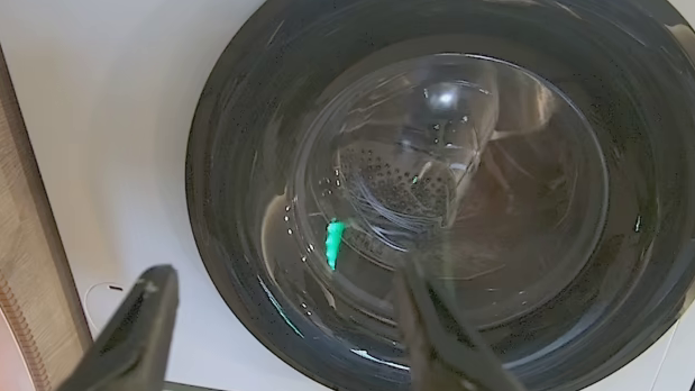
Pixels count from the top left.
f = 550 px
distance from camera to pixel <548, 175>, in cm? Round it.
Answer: About 52 cm
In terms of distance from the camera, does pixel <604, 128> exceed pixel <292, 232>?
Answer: Nope
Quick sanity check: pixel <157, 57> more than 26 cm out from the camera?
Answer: Yep
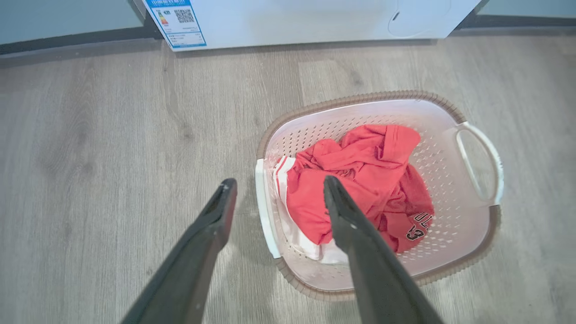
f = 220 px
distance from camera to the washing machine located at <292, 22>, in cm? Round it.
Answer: About 40 cm
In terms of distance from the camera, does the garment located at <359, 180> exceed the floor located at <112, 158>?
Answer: Nope
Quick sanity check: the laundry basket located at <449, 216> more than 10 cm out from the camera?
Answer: Yep
